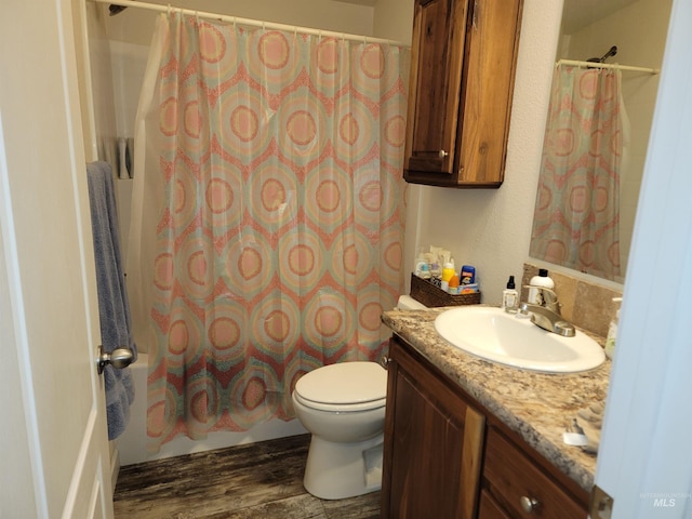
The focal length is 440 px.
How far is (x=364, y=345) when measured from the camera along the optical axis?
92.7 inches

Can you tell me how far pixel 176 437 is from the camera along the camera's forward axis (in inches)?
83.9

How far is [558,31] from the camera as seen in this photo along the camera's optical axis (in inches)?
53.9

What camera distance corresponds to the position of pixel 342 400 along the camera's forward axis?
1747 mm

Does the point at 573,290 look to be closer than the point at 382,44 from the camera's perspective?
Yes

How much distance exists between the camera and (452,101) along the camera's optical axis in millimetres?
1517

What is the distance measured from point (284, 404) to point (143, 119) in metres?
1.50

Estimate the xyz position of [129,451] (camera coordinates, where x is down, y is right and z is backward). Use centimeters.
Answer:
(89, -101, -205)

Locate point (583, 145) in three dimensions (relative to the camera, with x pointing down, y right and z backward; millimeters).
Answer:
(-341, 709, -1320)

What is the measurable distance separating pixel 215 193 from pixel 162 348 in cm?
74

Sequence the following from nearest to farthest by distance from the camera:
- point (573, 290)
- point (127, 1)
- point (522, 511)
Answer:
point (522, 511)
point (573, 290)
point (127, 1)

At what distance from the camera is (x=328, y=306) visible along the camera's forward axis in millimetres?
2240

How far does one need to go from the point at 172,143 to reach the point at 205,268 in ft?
1.84

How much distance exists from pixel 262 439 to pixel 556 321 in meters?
1.66

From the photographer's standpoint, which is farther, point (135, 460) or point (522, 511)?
point (135, 460)

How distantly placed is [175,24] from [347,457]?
194 centimetres

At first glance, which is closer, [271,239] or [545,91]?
[545,91]

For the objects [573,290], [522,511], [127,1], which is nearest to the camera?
[522,511]

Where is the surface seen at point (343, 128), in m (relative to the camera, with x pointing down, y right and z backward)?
(-0.62, -0.01, -2.10)

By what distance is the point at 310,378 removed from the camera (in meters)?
1.90

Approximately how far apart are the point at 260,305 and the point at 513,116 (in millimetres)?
1367

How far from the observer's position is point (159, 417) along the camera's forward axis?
2031 mm

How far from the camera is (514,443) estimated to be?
0.87 meters
